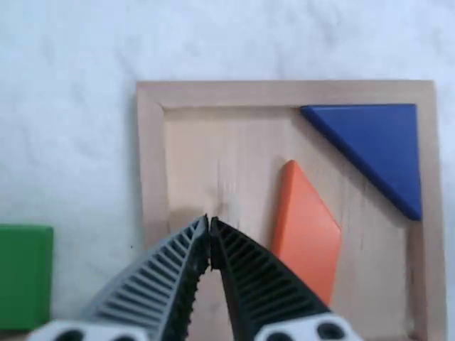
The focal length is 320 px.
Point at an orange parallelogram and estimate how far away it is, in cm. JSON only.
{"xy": [307, 238], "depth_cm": 12.7}
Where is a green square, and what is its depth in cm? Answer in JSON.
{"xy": [25, 244], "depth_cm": 11.3}
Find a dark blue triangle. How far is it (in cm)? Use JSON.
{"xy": [375, 135], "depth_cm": 13.0}
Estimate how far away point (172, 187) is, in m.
0.127
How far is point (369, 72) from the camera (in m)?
0.139
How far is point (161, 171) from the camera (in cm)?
12.6
